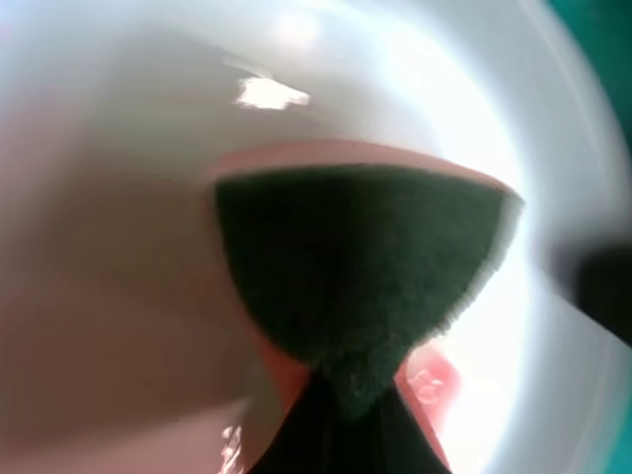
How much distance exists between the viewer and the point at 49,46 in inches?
3.50

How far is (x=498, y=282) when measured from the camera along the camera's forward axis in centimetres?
11.4

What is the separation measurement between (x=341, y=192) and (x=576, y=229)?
0.222 ft

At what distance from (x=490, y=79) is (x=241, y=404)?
10.3cm

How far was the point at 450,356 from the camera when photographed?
11.6 cm

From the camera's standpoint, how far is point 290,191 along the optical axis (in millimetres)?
102

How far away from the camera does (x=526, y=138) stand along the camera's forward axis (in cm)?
10.7

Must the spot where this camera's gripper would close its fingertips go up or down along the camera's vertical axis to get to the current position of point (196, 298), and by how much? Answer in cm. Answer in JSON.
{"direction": "up", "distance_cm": 1.9}

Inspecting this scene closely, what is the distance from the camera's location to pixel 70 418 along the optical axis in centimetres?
10.4

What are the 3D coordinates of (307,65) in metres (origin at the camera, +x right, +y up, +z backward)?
(-0.002, 0.039, -0.097)

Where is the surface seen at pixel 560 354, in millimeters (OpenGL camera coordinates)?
(72, -35, -120)

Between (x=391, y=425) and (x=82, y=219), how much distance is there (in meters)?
0.076

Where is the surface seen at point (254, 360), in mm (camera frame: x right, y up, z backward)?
(-15, -31, -109)

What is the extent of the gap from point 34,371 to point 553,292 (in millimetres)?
133

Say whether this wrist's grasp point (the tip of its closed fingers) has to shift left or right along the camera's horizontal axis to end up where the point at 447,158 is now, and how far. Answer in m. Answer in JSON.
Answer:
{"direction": "right", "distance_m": 0.026}

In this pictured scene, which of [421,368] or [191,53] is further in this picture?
[421,368]

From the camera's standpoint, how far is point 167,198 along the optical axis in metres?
0.097

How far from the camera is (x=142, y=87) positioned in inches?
3.65

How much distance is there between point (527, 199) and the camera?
110 mm

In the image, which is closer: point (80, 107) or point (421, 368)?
point (80, 107)

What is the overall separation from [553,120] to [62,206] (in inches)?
4.68

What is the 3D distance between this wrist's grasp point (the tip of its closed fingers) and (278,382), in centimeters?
2.1

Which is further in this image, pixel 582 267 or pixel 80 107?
pixel 582 267

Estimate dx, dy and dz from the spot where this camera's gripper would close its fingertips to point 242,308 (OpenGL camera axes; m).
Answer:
(-0.024, 0.016, -0.012)

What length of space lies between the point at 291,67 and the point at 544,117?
0.066 m
